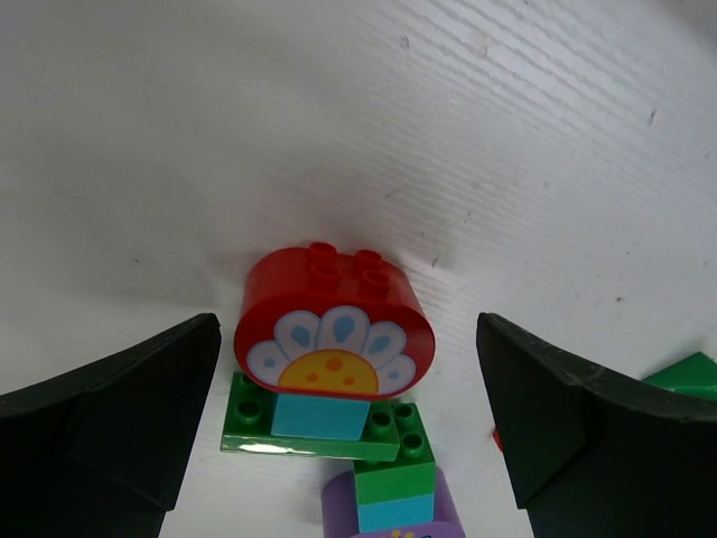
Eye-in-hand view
[request] A scan reads the image's pixels row by row starting from the top. Which does it reach first, the purple brick at pixel (340, 493) or the green brick at pixel (250, 409)?
(A) the purple brick
(B) the green brick
[reply] (B)
[request] Sweeping upward from the bottom border of the picture, would the purple brick at pixel (340, 493) be reached before the green brick at pixel (250, 409)?
(A) yes
(B) no
[reply] (A)
